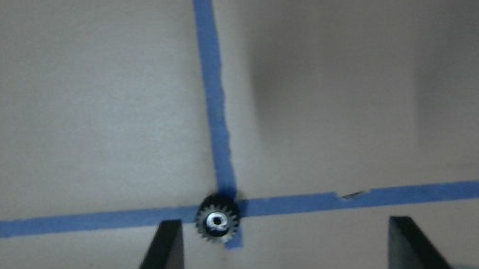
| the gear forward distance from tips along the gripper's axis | 5.9 cm. |
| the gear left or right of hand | Left. |
